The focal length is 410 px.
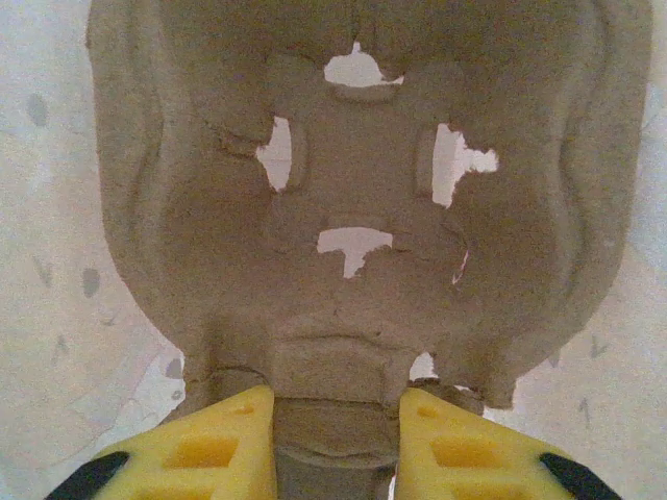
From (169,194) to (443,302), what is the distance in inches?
2.55

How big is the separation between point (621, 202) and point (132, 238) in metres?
0.10

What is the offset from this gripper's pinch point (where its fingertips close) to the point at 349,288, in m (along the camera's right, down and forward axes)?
(0.003, -0.028, 0.004)

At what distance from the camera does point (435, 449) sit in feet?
0.22

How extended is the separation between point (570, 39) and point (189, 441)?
0.320ft

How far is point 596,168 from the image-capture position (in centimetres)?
7.5

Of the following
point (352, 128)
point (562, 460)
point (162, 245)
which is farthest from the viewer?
point (352, 128)

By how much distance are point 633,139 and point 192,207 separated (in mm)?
86

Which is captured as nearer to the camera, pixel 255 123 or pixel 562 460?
pixel 562 460

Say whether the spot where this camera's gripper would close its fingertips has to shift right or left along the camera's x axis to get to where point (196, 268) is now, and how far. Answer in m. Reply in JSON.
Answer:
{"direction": "left", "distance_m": 0.031}

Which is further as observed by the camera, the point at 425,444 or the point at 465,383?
the point at 465,383

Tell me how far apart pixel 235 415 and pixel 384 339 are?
33mm

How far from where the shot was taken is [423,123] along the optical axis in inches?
4.37

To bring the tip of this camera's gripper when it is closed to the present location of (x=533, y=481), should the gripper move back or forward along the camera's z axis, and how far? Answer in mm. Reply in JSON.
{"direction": "back", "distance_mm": 36}

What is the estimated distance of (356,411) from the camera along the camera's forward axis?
0.09 metres

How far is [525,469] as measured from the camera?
0.06m

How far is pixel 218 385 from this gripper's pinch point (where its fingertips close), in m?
0.03

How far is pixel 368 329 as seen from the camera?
0.281ft

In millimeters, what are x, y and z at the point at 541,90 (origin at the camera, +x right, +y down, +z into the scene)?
(40, -31, 78)

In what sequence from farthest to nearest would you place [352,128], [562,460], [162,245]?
[352,128] > [162,245] > [562,460]

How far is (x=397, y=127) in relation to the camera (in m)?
0.11

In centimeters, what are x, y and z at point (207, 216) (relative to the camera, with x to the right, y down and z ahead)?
(-2.8, -0.8, 9.2)

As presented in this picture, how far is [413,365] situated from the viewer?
90mm

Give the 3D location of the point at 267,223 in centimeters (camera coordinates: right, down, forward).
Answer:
(-1.7, -0.8, 10.9)

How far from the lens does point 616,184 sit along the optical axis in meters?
0.07

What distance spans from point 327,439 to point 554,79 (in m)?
0.08
